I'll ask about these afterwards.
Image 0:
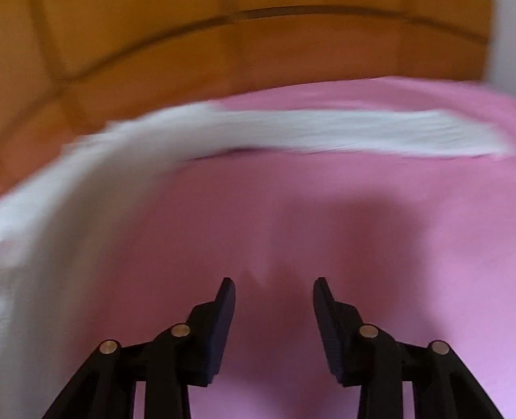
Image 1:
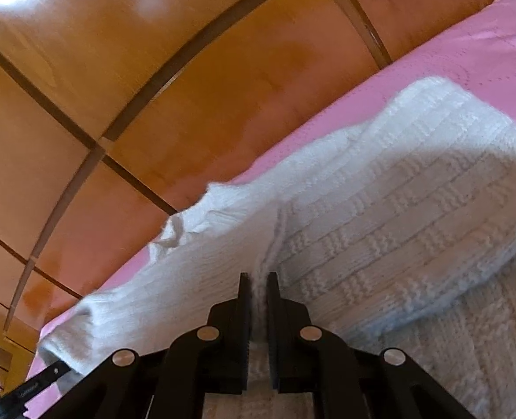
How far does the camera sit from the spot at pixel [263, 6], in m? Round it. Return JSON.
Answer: {"value_m": 0.26}
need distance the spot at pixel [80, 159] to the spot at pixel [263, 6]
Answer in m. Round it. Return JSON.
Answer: {"value_m": 0.34}
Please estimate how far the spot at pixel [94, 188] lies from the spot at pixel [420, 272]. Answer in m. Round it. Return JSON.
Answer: {"value_m": 0.44}
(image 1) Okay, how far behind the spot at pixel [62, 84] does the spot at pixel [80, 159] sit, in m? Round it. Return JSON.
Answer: {"value_m": 0.07}
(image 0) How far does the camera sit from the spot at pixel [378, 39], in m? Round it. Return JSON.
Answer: {"value_m": 0.40}
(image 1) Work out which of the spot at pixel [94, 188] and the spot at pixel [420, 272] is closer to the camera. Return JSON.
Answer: {"value": "spot at pixel [420, 272]"}
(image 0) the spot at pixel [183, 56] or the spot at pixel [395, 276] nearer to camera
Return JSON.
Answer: {"value": "spot at pixel [395, 276]"}
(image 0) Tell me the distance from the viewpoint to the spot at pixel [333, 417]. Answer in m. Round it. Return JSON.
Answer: {"value_m": 0.10}
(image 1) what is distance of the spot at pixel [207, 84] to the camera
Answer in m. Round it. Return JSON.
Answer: {"value_m": 0.31}
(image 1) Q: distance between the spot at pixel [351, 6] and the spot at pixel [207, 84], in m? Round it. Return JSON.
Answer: {"value_m": 0.22}
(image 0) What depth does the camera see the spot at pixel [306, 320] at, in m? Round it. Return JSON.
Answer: {"value_m": 0.14}
